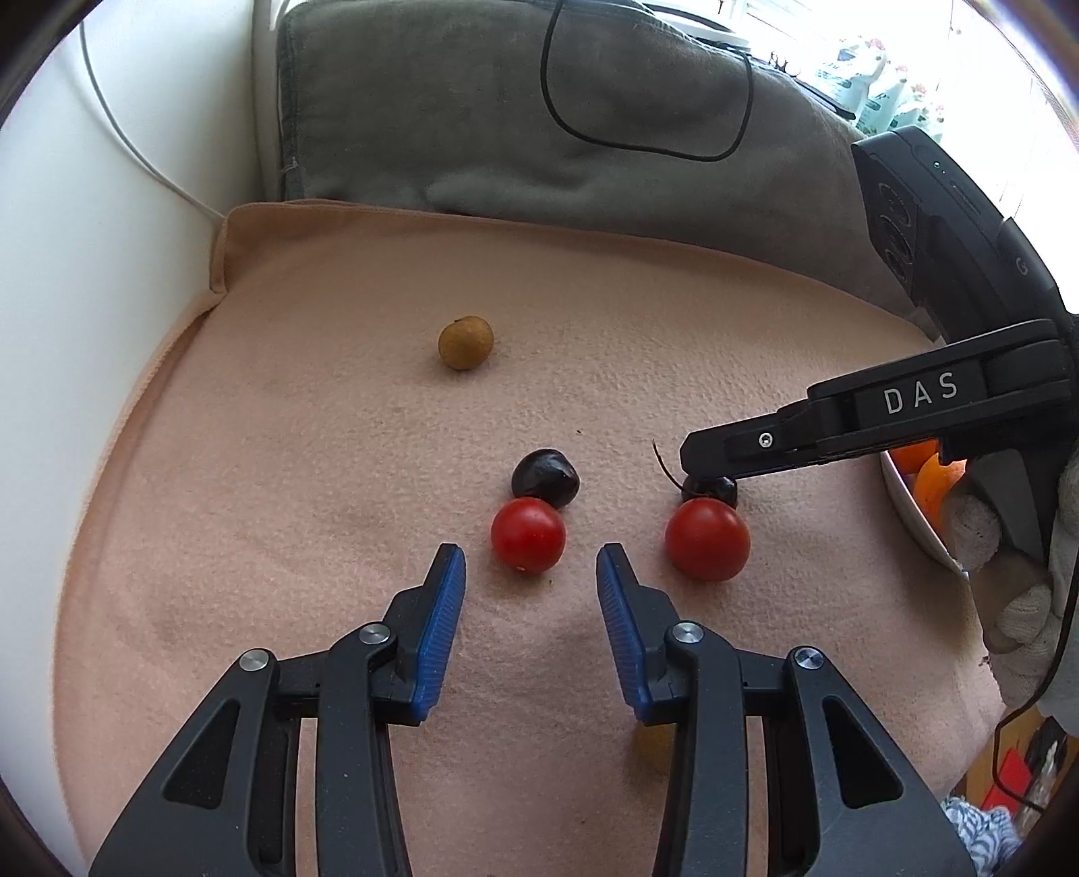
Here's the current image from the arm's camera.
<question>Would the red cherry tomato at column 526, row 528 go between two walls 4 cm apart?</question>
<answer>Yes.</answer>
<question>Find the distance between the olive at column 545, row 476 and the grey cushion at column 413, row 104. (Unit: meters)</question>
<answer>~0.266 m.</answer>
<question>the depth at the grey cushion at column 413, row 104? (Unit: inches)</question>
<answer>~8.0 in.</answer>
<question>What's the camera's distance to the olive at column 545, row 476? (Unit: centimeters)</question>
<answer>~14.9 cm.</answer>
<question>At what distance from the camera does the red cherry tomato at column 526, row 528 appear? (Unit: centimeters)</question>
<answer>~13.0 cm.</answer>
